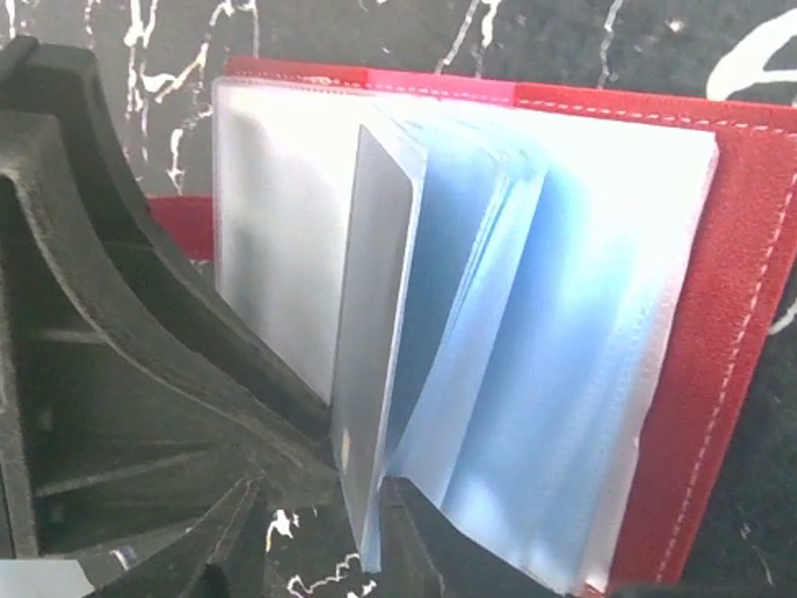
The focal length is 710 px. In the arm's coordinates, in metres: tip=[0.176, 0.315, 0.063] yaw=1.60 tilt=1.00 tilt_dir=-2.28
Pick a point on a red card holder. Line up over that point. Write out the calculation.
Red card holder: pixel (774, 138)
Where the gripper would land: (372, 472)
Gap right in the picture ≈ 0.061 m
Gap up in the picture ≈ 0.068 m
Picture right, in the arm's axes = (cos(yaw), sin(yaw)) = (cos(1.60), sin(1.60)) = (-0.029, 1.000)
Picture up, in the arm's axes = (-sin(yaw), cos(yaw)) = (-1.000, -0.029)
Move = gap right * picture right + gap up * picture up = 0.061 * (-0.029, 1.000) + 0.068 * (-1.000, -0.029) = (-0.070, 0.059) m
New position = tip + move = (0.176, 0.315) + (-0.070, 0.059) = (0.106, 0.374) m
Length of the move = sqrt((-0.070)^2 + 0.059^2) = 0.092 m
Lined up before moving (within 0.02 m)? 0.092 >= 0.02, so no
